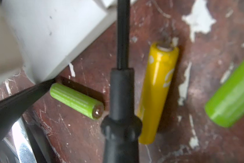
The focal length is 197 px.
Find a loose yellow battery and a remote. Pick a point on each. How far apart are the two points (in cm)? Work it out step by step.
Loose yellow battery: pixel (157, 91), depth ≈ 7.7 cm
Remote: pixel (57, 3), depth ≈ 8.5 cm
Gap across the image ≈ 5.4 cm
Depth gap = 8.5 − 7.7 = 0.8 cm
Total distance = √(gap across the image² + depth gap²) = √(5.4² + 0.8²) = 5.5 cm
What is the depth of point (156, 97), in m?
0.079
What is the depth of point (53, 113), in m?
0.168
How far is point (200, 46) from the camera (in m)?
0.068
